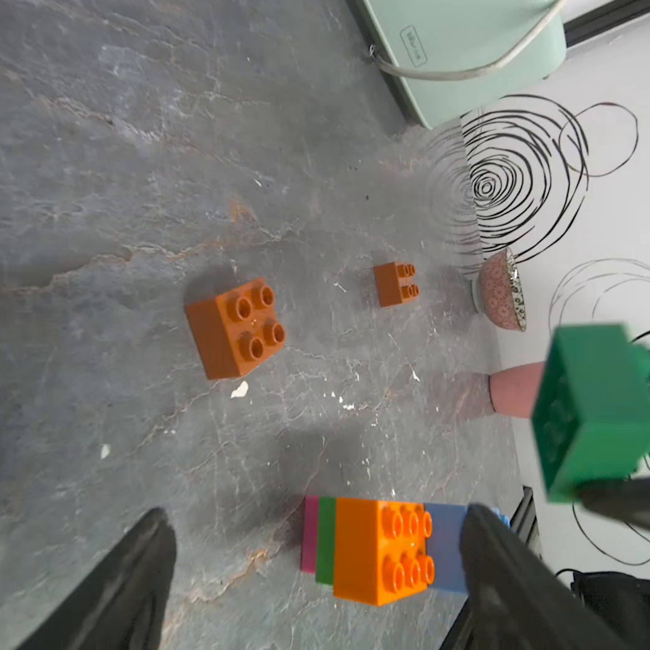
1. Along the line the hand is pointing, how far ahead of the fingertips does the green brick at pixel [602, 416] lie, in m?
approximately 0.021 m
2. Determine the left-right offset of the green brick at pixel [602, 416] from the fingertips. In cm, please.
right 7.6 cm
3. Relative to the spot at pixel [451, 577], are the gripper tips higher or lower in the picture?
higher
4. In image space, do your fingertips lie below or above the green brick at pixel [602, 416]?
below
